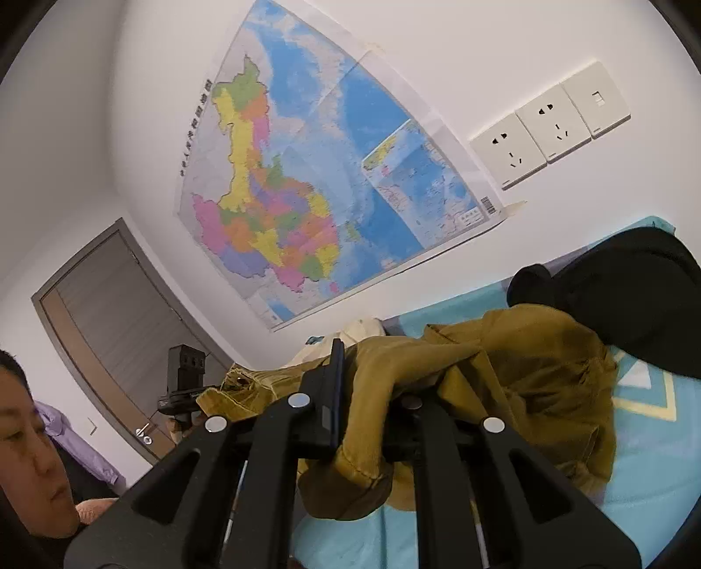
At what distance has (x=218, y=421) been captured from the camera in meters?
0.07

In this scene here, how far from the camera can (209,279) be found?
1.09 m

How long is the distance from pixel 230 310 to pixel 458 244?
1.06 meters

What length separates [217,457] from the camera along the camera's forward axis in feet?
0.17

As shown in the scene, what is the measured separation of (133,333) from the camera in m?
1.24

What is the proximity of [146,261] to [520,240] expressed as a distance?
192.0 cm

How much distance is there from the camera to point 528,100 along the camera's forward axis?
0.23m

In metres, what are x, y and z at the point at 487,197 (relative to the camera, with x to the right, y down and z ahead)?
(0.201, -0.131, 0.349)

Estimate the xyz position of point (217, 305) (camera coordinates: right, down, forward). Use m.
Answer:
(-0.671, 0.097, 1.224)

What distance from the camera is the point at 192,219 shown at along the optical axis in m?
0.84

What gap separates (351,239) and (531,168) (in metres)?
0.36

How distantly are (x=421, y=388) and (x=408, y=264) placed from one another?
0.44 metres

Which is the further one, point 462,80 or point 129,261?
point 129,261

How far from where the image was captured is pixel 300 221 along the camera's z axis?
58.4 centimetres

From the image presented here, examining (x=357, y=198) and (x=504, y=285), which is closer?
(x=504, y=285)

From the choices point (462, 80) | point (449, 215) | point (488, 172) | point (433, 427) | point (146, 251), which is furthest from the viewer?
point (146, 251)

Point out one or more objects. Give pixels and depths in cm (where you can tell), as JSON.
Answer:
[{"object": "map", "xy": [316, 192], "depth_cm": 50.9}, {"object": "jacket", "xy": [525, 363]}, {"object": "black garment", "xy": [635, 288]}]

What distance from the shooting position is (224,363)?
1543 millimetres
